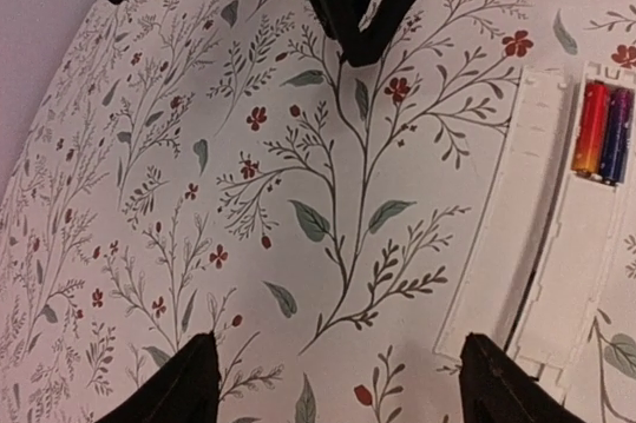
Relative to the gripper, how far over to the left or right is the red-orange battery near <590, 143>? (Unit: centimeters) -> Roughly 10.7 cm right for the red-orange battery near <590, 143>.
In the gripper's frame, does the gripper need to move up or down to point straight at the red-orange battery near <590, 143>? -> For pointing at the red-orange battery near <590, 143>, the required vertical shift in the end effector's frame is up.
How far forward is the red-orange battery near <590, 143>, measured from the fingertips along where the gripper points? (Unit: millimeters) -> 74 mm along the approach axis.
